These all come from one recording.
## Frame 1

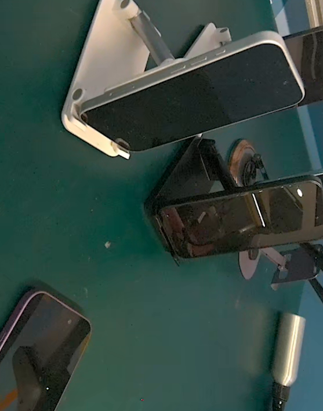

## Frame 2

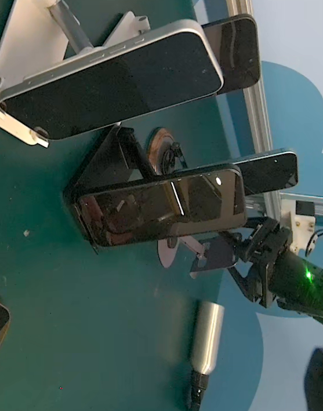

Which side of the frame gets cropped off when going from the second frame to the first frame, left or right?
right
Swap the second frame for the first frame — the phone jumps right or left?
right
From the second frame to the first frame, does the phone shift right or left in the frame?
right
